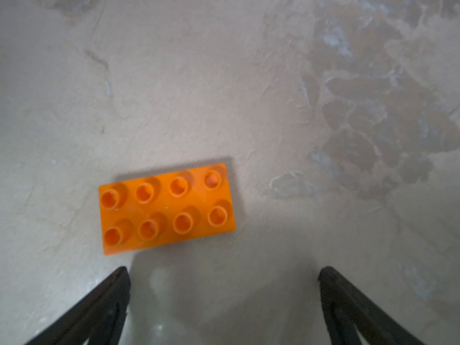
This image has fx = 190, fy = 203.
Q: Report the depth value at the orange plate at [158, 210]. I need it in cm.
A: 9 cm.
